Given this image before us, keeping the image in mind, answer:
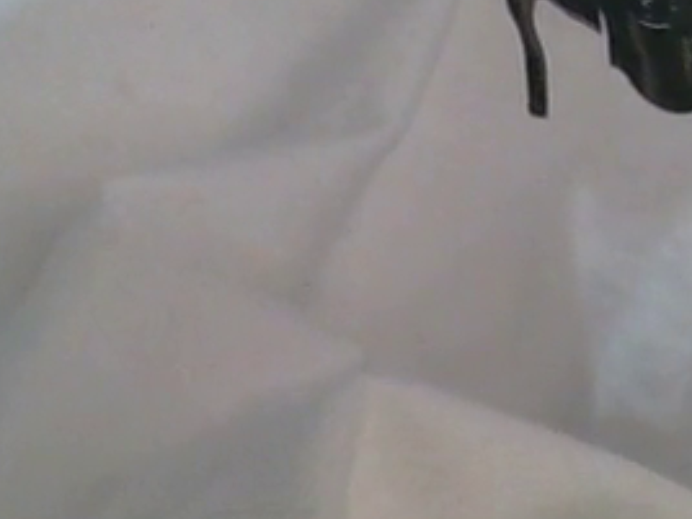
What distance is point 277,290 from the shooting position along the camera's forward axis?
18.5cm

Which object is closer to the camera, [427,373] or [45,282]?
[45,282]

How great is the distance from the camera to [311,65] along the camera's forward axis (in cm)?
21.8

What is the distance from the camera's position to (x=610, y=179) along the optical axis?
28.0cm

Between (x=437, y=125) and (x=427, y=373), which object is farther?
(x=437, y=125)

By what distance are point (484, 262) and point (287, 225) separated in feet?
0.198

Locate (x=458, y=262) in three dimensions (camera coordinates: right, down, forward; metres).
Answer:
(0.025, 0.001, 0.229)

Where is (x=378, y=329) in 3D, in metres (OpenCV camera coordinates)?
(0.007, 0.014, 0.206)

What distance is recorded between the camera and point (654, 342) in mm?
270

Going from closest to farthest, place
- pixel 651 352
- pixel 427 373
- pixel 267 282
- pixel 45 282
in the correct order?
pixel 45 282
pixel 267 282
pixel 427 373
pixel 651 352

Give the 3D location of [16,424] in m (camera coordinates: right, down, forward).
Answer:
(-0.045, 0.023, 0.138)

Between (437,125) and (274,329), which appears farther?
(437,125)

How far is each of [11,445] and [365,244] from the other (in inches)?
3.71

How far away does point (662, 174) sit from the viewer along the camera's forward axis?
0.977ft

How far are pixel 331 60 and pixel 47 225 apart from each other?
0.082m

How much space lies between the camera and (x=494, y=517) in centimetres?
11.4

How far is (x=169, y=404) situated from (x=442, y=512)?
0.050 m

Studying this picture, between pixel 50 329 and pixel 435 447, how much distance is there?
6.2 cm

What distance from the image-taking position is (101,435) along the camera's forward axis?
14.1cm

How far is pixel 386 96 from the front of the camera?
0.230 meters

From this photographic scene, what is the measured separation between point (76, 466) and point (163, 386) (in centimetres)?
1.7

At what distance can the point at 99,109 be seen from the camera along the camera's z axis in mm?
180

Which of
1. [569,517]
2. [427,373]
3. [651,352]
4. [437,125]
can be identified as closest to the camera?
[569,517]
